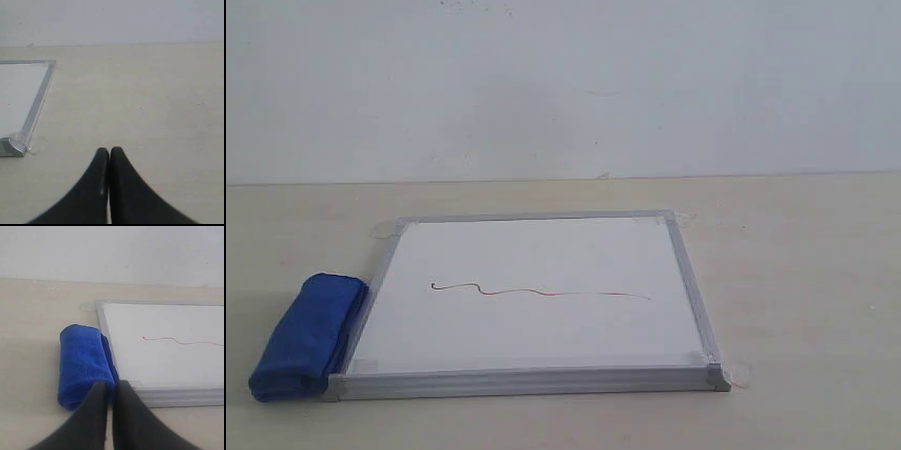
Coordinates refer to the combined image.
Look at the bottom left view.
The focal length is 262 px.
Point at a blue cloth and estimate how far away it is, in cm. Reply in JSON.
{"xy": [81, 365], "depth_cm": 34.5}
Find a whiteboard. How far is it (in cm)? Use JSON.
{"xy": [193, 361], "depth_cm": 43.7}
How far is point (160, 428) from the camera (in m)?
0.079
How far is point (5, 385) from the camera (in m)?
0.356
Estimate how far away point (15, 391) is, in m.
0.350
